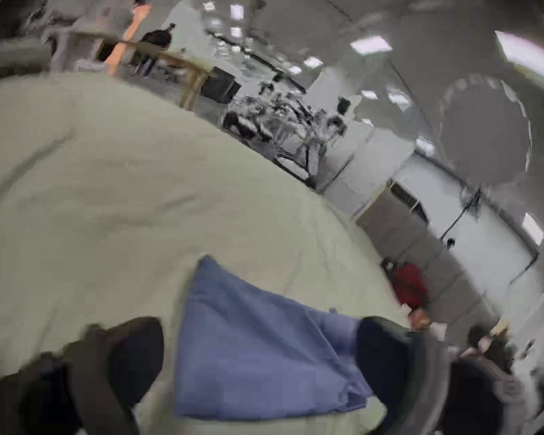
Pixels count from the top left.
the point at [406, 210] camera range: 41.7 inches.
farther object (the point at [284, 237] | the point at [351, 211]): The point at [351, 211].
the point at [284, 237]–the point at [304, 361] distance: 11.0 inches.
